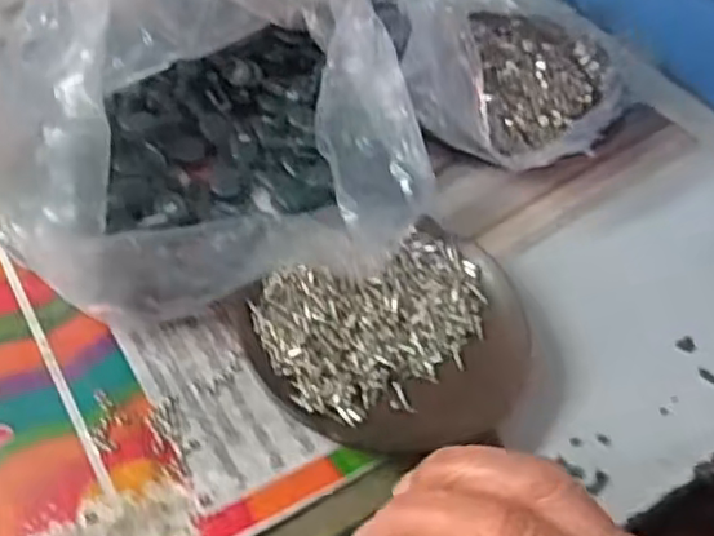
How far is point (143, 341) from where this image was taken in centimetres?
34.3

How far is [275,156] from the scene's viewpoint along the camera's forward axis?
1.335 feet

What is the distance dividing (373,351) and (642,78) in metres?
0.233

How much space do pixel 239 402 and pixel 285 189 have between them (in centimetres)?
11.2

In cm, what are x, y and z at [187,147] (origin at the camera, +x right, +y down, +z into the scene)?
(-8.6, -6.1, 39.9)

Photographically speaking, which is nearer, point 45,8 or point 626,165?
point 45,8

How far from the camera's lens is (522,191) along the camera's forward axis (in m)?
0.425

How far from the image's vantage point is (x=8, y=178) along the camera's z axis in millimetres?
349

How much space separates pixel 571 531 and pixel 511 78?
274 millimetres

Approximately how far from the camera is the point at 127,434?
12.50 inches

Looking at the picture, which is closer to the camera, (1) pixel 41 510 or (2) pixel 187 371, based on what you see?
(1) pixel 41 510

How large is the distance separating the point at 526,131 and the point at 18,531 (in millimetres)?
304

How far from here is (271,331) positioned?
337 mm

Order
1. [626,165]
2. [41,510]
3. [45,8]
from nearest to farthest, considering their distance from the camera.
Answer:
[41,510], [45,8], [626,165]

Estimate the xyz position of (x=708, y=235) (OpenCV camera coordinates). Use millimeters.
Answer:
(156, -17, 422)

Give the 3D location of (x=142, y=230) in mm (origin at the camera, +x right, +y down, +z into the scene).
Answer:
(-95, -16, 347)

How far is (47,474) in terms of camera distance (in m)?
0.304

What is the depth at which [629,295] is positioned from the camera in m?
0.395

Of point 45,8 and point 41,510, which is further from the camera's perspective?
point 45,8

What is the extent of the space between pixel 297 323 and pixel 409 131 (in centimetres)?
10.6

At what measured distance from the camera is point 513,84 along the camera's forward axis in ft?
1.481

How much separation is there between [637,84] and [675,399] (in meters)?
0.181

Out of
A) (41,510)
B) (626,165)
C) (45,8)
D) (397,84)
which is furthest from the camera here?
(626,165)
